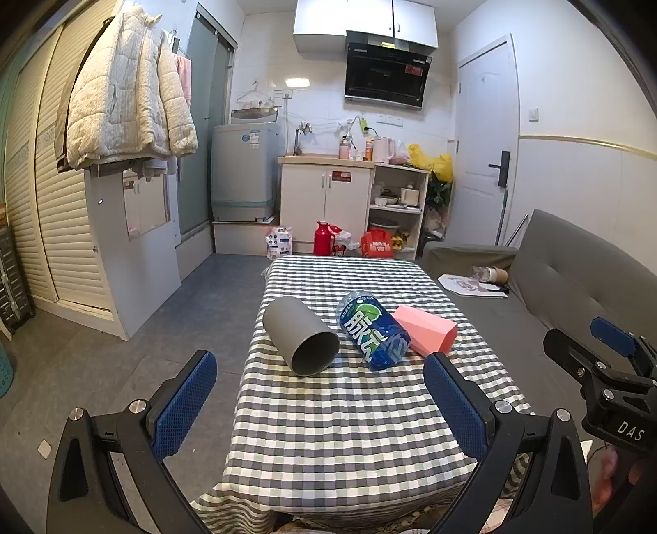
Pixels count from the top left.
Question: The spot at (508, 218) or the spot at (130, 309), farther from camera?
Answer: the spot at (508, 218)

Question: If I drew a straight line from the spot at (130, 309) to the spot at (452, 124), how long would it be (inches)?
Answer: about 114.1 inches

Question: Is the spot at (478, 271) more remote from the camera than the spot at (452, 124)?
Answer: no

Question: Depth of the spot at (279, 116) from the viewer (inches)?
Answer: about 77.3 inches

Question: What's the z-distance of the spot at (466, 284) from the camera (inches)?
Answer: about 41.1 inches

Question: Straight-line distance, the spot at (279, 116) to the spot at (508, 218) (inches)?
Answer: about 81.0 inches

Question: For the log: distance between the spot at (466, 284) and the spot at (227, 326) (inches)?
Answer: about 46.3 inches

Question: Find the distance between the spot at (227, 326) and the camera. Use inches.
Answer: about 46.9 inches

